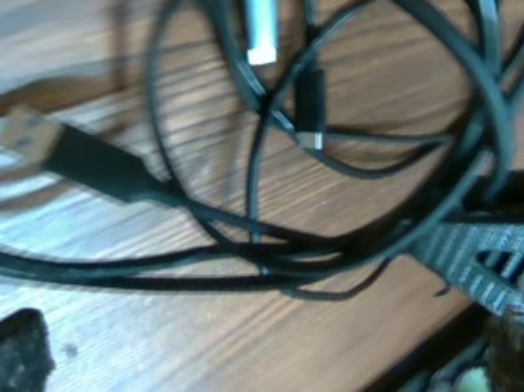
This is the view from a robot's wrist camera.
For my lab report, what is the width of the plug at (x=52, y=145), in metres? I'd say 0.014 m.
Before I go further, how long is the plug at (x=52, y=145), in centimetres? 5.2 cm or so.
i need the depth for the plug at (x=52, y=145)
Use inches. It's 5.5 in away.
